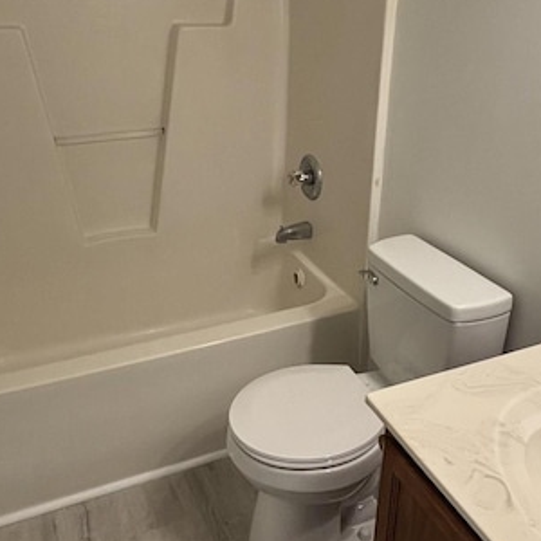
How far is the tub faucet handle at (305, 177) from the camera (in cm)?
231.8
